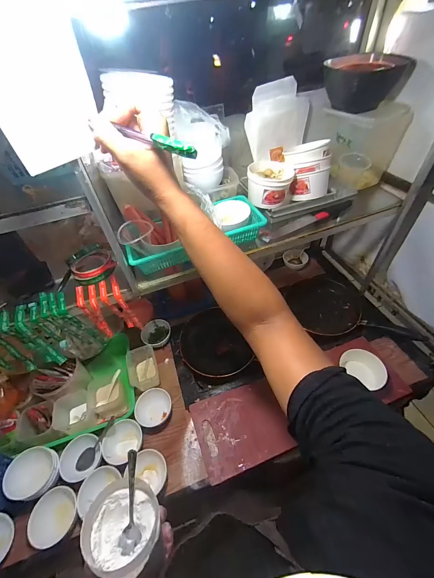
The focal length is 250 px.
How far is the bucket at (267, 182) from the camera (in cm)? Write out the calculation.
Edges: (270, 160), (270, 209)
Physical size ≈ 12.0 cm
Apparent size = 209 - 160 = 49 px
Depth = focal length × physical size / apparent size = 250 × 12.0 / 49 = 61.2 cm
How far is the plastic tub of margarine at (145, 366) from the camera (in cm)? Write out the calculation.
Edges: (138, 347), (146, 390)
Physical size ≈ 12.7 cm
Apparent size = √((146 - 138)² + (390 - 347)²) = 44 px
Depth = focal length × physical size / apparent size = 250 × 12.7 / 44 = 72.2 cm
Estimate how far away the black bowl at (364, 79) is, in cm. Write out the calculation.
Edges: (323, 76), (415, 66)
Physical size ≈ 21.4 cm
Apparent size = √((415 - 323)² + (76 - 66)²) = 93 px
Depth = focal length × physical size / apparent size = 250 × 21.4 / 93 = 57.5 cm
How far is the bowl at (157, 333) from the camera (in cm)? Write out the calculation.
Edges: (140, 333), (170, 333)
Physical size ≈ 9.7 cm
Apparent size = 170 - 140 = 30 px
Depth = focal length × physical size / apparent size = 250 × 9.7 / 30 = 80.8 cm
